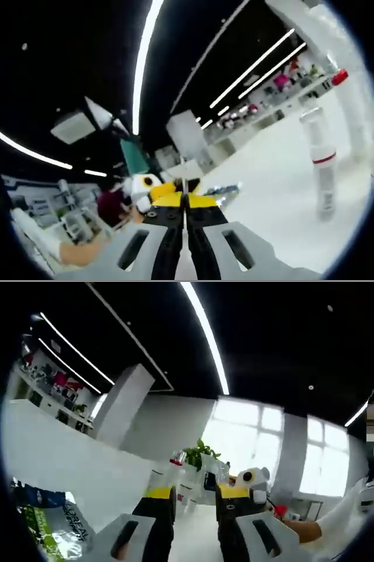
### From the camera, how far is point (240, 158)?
Around 0.570 meters

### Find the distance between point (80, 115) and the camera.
Around 1.845 meters

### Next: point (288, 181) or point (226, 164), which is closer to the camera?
Point (288, 181)

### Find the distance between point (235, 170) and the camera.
Around 0.451 meters

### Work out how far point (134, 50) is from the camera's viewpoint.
Around 1.695 meters

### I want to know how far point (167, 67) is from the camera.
Around 2.574 meters

